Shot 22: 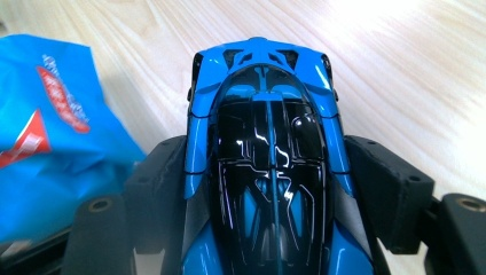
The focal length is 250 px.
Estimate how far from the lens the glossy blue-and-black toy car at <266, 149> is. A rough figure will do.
3 inches
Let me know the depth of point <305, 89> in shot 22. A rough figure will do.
4 inches
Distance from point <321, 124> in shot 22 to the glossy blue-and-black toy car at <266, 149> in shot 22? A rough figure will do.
1 inch
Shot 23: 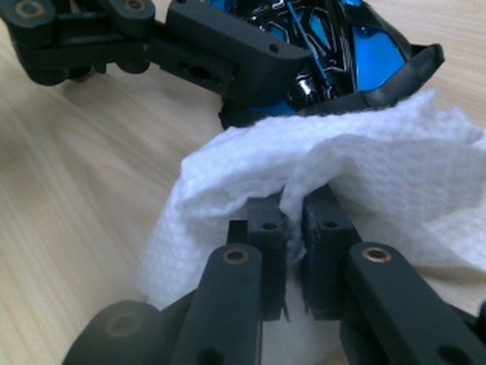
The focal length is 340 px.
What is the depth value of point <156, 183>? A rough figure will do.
5 inches
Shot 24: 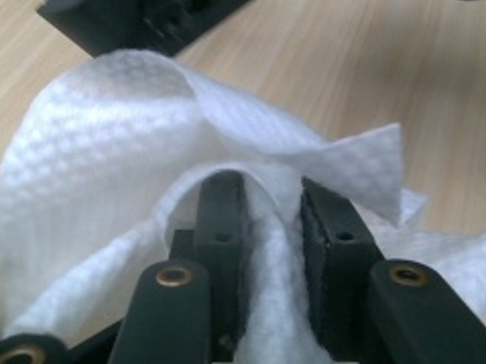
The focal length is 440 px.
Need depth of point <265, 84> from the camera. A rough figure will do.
7 inches
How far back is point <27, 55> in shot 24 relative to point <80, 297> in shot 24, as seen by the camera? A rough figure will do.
3 inches
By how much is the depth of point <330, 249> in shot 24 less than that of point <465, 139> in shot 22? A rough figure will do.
5 inches
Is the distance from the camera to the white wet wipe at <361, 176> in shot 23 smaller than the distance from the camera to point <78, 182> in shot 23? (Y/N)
Y
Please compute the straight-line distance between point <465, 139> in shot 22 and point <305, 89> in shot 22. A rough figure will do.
7 inches
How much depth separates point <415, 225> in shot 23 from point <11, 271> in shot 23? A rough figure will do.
2 inches
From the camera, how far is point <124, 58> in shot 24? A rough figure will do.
3 inches
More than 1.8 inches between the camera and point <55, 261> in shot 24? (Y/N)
Y
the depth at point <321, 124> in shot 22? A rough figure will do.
3 inches
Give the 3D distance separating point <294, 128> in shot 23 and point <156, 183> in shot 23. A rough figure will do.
3 inches
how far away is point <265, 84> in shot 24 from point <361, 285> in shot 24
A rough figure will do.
5 inches
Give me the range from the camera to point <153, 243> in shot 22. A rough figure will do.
3 inches
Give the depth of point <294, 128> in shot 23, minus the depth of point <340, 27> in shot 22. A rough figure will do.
-6 inches
